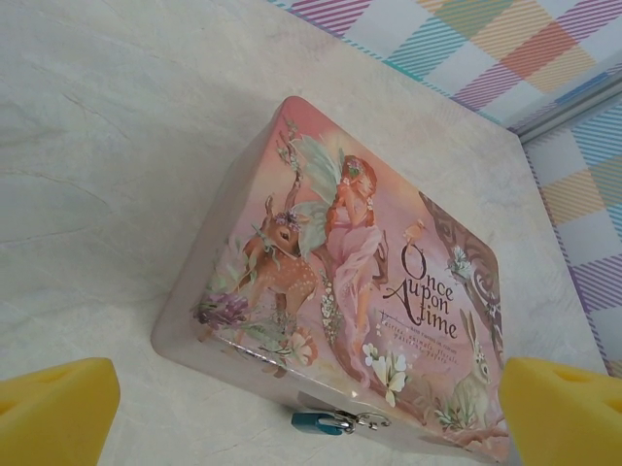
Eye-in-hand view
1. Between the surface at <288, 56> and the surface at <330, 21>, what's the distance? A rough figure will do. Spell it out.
one hundred twenty-six millimetres
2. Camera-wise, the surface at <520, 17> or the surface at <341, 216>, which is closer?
the surface at <341, 216>
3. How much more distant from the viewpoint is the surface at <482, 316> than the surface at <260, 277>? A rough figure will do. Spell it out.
one hundred nine millimetres
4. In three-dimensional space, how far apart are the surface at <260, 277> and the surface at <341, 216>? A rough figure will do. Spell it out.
seventy-seven millimetres
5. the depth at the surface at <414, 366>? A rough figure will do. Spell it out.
two hundred thirty-eight millimetres
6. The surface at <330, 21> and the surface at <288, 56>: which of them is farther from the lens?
the surface at <330, 21>
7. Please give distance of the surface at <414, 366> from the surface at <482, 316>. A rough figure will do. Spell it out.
ninety-nine millimetres
